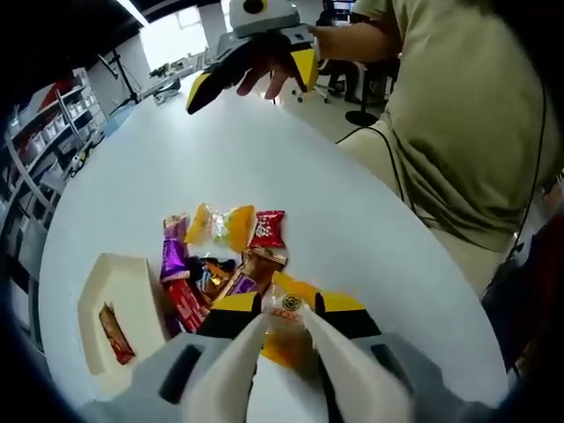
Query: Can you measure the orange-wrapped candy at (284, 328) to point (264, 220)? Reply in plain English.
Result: Straight-line distance, the orange-wrapped candy at (284, 328) to point (264, 220): 4.0 inches.
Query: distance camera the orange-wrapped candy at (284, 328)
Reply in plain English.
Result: The photo places the orange-wrapped candy at (284, 328) at a depth of 4.7 inches.
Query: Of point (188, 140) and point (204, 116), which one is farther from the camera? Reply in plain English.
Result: Between point (204, 116) and point (188, 140), the more distant from the lens is point (204, 116).
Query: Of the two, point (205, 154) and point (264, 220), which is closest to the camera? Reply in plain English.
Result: In the comparison between point (205, 154) and point (264, 220), the closer to the camera is point (264, 220).
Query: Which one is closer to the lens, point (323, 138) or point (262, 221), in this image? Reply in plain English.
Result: Checking point (323, 138) against point (262, 221), the one with less depth is point (262, 221).
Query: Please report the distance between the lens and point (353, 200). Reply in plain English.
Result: The z-distance from the camera to point (353, 200) is 7.8 inches.
